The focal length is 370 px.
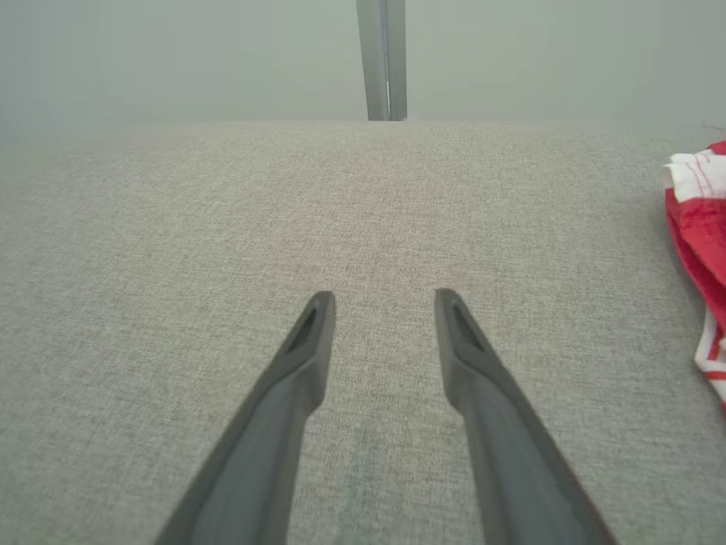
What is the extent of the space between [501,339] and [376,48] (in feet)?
1.909

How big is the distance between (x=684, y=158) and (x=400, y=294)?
17.1 centimetres

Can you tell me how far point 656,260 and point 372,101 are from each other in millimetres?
570

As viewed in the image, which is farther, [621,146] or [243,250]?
[621,146]

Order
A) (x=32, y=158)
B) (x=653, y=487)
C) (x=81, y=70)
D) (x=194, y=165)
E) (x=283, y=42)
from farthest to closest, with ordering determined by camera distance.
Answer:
1. (x=81, y=70)
2. (x=283, y=42)
3. (x=32, y=158)
4. (x=194, y=165)
5. (x=653, y=487)

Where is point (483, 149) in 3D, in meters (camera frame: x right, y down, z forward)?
(0.096, -0.098, 0.294)

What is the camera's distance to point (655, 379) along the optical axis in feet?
0.474

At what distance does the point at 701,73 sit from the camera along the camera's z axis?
1.676 ft

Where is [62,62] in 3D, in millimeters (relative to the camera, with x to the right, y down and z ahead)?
(-593, -414, 716)

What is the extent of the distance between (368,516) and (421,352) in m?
0.065

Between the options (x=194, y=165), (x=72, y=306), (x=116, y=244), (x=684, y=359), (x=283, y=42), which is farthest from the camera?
(x=283, y=42)

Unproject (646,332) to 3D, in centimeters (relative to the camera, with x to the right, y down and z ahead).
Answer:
(12.5, 2.6, 15.9)

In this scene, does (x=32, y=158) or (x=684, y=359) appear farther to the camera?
(x=32, y=158)

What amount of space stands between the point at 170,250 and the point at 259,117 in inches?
22.31

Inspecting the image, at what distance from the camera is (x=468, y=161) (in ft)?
0.909

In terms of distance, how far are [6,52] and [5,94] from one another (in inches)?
4.76

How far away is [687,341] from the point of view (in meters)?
0.154

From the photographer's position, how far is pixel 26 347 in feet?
0.621

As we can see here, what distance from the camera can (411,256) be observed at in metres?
0.204

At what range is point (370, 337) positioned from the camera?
171 mm

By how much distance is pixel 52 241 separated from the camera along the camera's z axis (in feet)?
0.852

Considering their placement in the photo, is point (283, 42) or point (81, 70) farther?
point (81, 70)

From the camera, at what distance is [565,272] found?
18.6cm
